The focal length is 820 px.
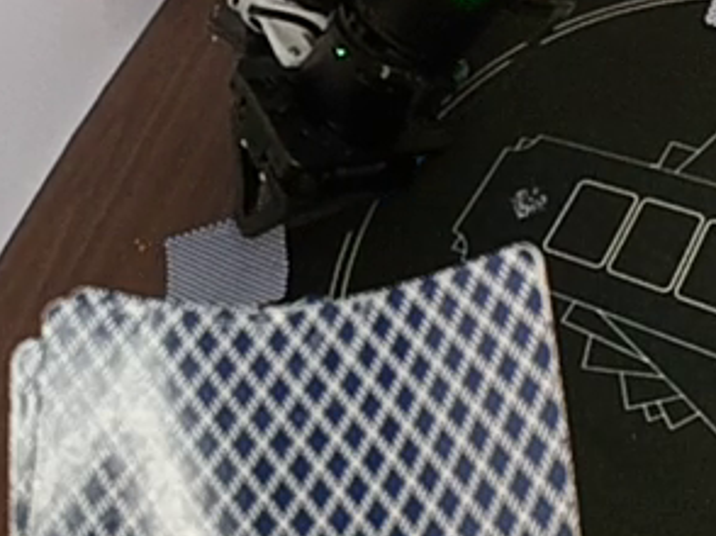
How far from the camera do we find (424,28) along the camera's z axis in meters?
0.317

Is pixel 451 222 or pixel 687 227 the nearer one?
pixel 687 227

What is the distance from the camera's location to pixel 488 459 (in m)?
0.077

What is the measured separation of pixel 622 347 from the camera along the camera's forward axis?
34.8 cm

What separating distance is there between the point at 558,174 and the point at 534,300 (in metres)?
0.346

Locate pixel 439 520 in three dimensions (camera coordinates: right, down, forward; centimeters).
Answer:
(0.8, 2.4, 7.5)

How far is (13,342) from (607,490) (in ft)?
1.302

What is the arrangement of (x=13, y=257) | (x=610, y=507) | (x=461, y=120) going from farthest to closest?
(x=13, y=257) > (x=461, y=120) > (x=610, y=507)

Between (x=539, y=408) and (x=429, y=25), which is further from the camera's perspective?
(x=429, y=25)

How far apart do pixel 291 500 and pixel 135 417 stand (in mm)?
19

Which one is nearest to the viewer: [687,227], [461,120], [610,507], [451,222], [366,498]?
[366,498]

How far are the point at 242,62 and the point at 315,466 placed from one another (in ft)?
1.054

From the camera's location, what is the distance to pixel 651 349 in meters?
0.342

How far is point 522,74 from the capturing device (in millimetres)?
467

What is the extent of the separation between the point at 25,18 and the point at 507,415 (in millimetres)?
626

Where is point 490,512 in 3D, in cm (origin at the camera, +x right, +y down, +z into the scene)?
(1.3, 2.3, 7.4)

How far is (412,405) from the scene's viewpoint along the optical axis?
0.082 metres

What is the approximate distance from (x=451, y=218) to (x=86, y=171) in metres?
0.310

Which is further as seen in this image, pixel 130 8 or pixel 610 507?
pixel 130 8

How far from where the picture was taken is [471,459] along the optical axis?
78 millimetres

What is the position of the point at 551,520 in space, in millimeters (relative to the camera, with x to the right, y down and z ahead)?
(18, 23, 73)

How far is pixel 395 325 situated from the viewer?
8.7 centimetres

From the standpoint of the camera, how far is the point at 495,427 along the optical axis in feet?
0.258
